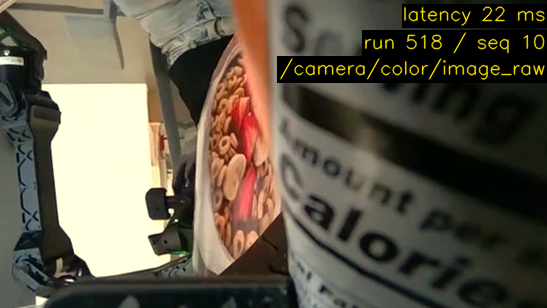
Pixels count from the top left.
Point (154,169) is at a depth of 2282 mm.
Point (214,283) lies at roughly 35 mm from the camera.
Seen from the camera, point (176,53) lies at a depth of 743 mm.
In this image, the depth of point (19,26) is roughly 480 mm.
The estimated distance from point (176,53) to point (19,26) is 307 mm.
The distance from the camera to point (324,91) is 53 mm.
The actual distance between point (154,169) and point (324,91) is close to 2388 mm.
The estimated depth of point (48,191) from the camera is 543 mm.
